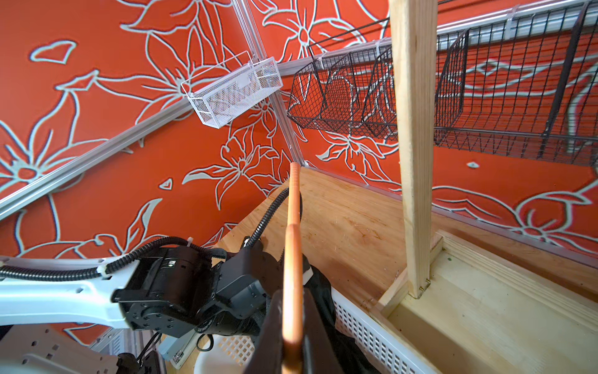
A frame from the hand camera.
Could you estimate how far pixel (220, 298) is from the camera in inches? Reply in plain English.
Relative to the camera, pixel (220, 298) sits at a depth of 9.0 inches.
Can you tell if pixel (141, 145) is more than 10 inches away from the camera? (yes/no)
Yes.
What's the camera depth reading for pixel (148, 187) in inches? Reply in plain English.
In this image, the depth of pixel (148, 187) is roughly 25.3 inches.
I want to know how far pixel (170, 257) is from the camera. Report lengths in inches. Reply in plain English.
Relative to the camera, pixel (170, 257) sits at a depth of 9.9 inches.
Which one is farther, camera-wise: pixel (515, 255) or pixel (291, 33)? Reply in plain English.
In this photo, of pixel (515, 255) and pixel (291, 33), the more distant one is pixel (291, 33).
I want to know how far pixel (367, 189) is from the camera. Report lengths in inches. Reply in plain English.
Pixel (367, 189) sits 28.5 inches from the camera.
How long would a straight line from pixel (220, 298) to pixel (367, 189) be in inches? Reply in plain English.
The distance of pixel (220, 298) from pixel (367, 189) is about 23.9 inches.
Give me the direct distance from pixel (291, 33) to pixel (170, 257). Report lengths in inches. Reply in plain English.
Pixel (291, 33) and pixel (170, 257) sit about 24.4 inches from each other.
